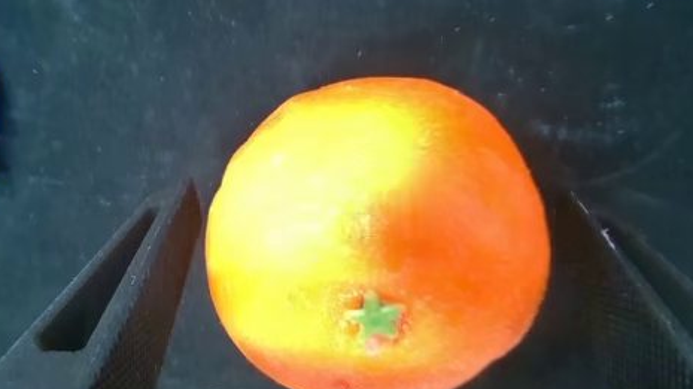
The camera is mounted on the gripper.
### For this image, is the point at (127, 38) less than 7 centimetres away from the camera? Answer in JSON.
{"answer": false}

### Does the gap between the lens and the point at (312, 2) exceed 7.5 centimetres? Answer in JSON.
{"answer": true}

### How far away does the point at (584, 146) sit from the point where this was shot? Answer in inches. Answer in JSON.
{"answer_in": 5.0}

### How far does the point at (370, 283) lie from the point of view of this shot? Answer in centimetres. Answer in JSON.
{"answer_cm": 8.2}

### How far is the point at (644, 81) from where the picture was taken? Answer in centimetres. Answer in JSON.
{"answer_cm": 12.1}

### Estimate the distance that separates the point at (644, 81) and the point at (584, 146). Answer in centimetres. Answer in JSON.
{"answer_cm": 2.0}

